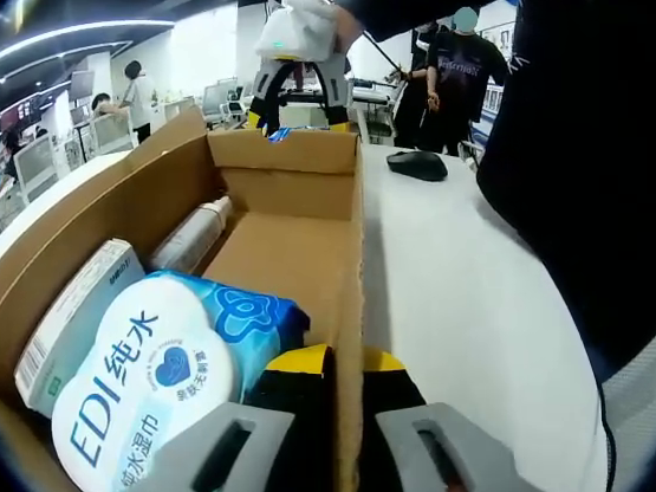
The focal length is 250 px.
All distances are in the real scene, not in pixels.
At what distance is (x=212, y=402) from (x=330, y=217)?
0.679 feet

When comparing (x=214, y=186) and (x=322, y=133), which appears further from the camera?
(x=214, y=186)

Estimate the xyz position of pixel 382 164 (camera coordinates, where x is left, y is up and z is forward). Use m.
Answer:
(-0.091, 0.135, 0.396)

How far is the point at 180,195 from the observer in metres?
0.183

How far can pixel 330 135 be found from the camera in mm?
198

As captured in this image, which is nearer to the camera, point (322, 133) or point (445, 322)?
point (445, 322)

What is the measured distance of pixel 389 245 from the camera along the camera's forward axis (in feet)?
0.740

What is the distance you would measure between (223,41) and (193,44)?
0.585m

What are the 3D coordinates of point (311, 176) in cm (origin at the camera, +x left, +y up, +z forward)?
(1.5, 6.4, 22.5)

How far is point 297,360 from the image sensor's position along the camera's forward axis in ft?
0.297

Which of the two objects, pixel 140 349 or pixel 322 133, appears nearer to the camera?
pixel 140 349

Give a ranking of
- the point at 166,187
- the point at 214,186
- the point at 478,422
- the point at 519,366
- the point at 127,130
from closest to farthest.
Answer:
the point at 478,422 → the point at 519,366 → the point at 166,187 → the point at 214,186 → the point at 127,130

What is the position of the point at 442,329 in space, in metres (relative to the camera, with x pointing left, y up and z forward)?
(-0.079, -0.058, 0.153)

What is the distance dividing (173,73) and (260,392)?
199.92 inches

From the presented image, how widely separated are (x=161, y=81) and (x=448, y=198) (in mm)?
5040

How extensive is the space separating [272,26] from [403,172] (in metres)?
0.278

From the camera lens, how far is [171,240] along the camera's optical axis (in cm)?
16.7

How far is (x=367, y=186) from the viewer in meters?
0.321

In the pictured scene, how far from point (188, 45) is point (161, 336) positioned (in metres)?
5.078

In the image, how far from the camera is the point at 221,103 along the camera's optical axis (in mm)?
3124

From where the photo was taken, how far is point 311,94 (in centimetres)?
48.6

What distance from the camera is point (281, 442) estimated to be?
0.048 metres

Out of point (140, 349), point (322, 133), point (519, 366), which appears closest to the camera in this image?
point (140, 349)
